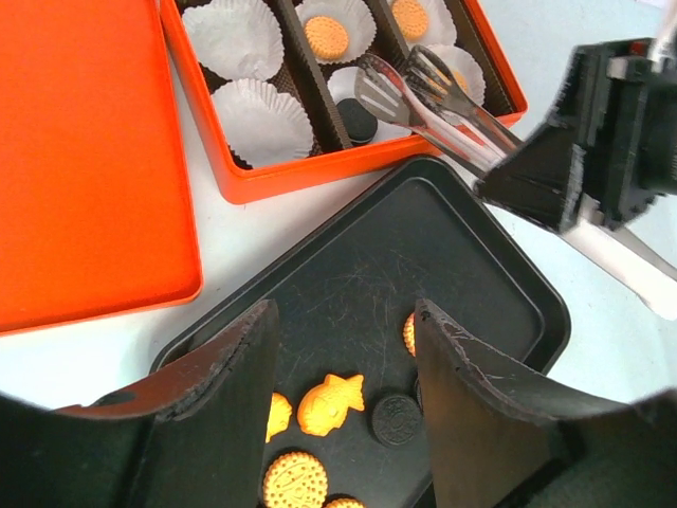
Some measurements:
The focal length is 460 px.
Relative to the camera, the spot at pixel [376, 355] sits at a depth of 395 millimetres.
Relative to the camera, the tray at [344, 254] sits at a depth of 413 millimetres.
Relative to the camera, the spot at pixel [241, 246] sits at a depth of 386 millimetres.
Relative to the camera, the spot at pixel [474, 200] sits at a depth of 450 millimetres.
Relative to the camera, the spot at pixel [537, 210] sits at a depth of 276 millimetres.
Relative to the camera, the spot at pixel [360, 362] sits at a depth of 389 millimetres.
